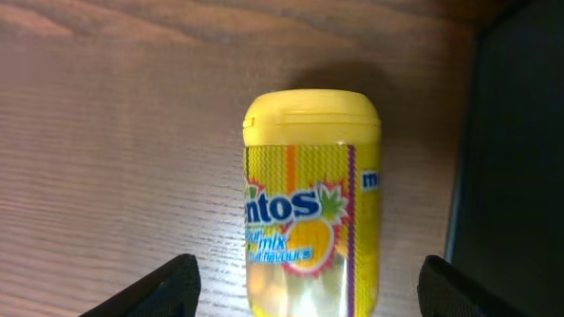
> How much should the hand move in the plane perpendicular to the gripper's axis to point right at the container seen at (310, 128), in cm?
0.2 cm to the right and 3.6 cm up
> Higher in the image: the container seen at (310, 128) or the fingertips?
the container seen at (310, 128)
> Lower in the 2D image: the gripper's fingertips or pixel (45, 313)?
pixel (45, 313)
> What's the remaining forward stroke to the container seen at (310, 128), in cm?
roughly 2.9 cm
